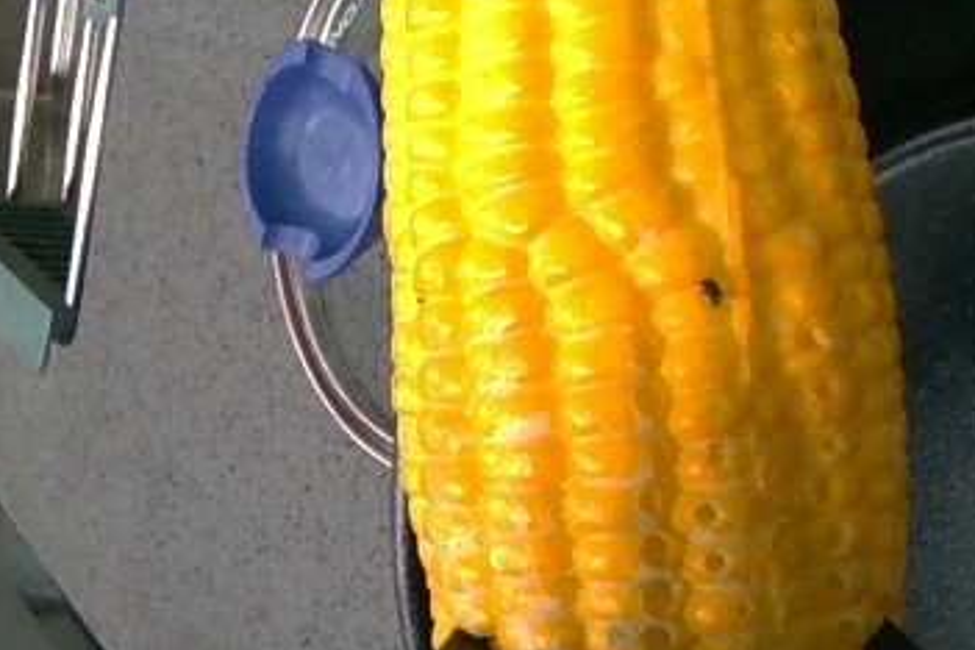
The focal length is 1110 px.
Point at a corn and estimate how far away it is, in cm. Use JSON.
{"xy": [651, 423], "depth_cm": 8.5}
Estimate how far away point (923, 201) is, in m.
0.205
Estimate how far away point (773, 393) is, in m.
0.086
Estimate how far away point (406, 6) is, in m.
0.098
